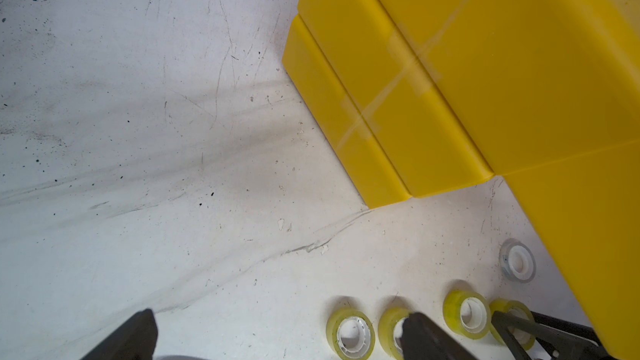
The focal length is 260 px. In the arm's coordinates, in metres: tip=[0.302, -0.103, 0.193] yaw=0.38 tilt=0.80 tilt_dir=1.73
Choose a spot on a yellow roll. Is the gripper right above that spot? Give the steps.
Yellow roll: pixel (467, 315)
Going straight down, the gripper lands at: (244, 289)
Gap right in the picture ≈ 0.260 m
Gap up in the picture ≈ -0.032 m
Picture right, in the arm's axes = (cos(yaw), sin(yaw)) = (cos(0.38), sin(0.38)) = (0.929, 0.371)
Picture up, in the arm's axes = (-sin(yaw), cos(yaw)) = (-0.371, 0.929)
Move = gap right × picture right + gap up × picture up = 0.260 × (0.929, 0.371) + (-0.032) × (-0.371, 0.929) = (0.253, 0.067) m
New position = tip + move = (0.302, -0.103) + (0.253, 0.067) = (0.555, -0.036) m
Length of the move = √(0.253² + 0.067²) = 0.262 m
Lined up (within 0.02 m)? 0.262 ≥ 0.02, so no
